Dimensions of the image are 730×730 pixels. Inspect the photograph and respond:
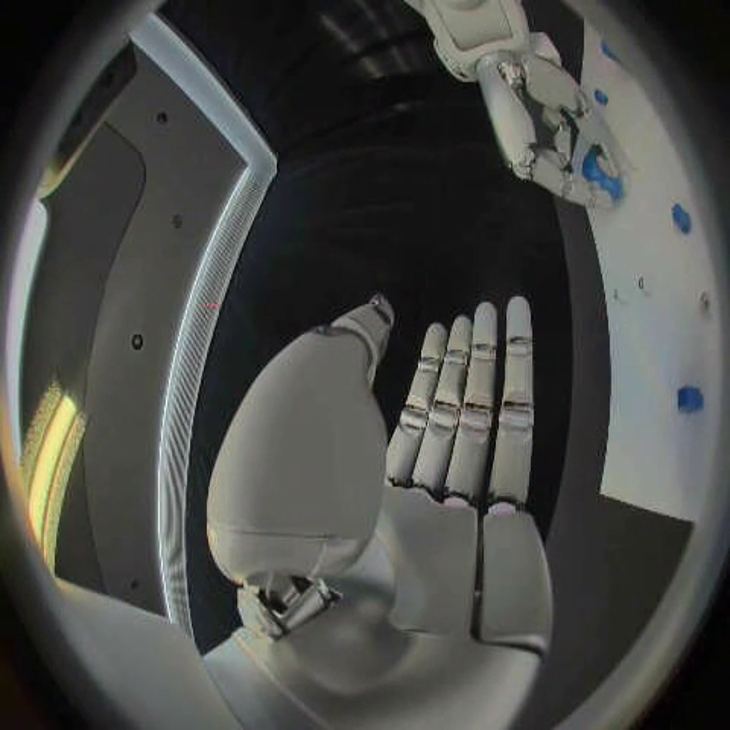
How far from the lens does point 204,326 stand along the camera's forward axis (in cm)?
95.7

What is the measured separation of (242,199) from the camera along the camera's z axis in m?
1.06

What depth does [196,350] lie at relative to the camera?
931 mm

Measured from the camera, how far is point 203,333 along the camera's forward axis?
95.0 cm

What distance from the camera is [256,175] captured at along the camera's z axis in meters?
1.10

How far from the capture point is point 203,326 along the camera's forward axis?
0.95 m
